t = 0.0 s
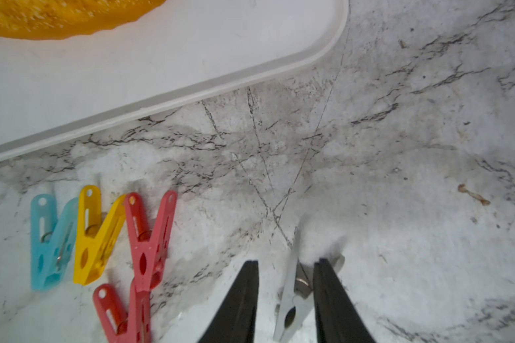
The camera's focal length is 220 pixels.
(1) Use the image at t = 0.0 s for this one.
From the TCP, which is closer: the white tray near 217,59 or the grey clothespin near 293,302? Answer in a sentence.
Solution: Considering the white tray near 217,59 and the grey clothespin near 293,302, the one nearest the gripper tips turns out to be the grey clothespin.
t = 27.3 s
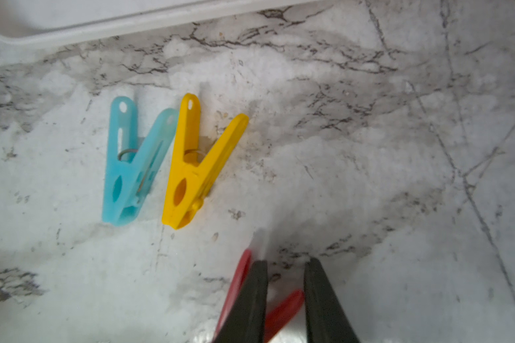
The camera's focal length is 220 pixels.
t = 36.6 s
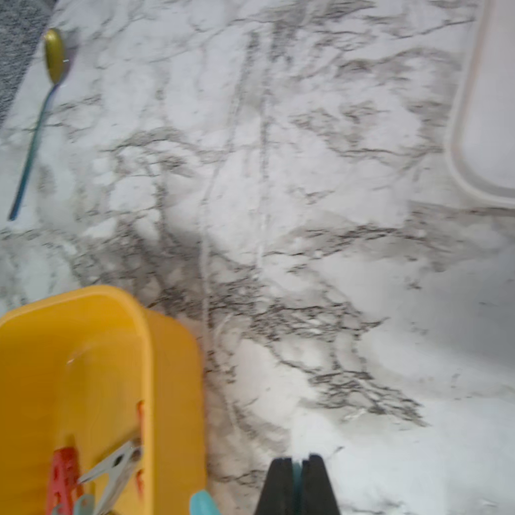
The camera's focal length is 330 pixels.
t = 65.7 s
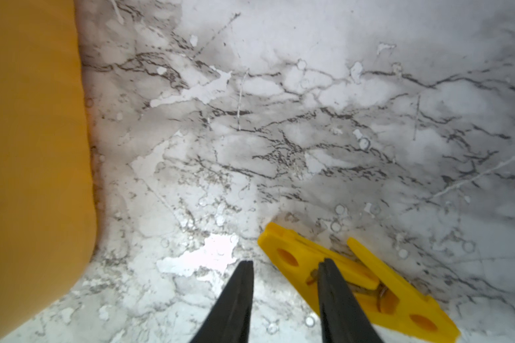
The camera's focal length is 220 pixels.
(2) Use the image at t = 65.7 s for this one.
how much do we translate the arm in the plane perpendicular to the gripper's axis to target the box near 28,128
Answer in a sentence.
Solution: You point straight at the box near 28,128 after moving 10.6cm left and 5.4cm up.
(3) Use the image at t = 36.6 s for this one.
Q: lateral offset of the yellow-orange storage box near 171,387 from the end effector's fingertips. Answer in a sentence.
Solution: With respect to the gripper tips, the lateral displacement of the yellow-orange storage box near 171,387 is 7.2cm left.
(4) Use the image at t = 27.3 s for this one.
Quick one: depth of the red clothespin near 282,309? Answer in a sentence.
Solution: From the lens, the red clothespin near 282,309 is about 9.5cm away.
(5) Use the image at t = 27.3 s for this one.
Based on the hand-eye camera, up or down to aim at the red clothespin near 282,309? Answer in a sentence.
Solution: To point right at the red clothespin near 282,309, the image-frame shift for the gripper is down.
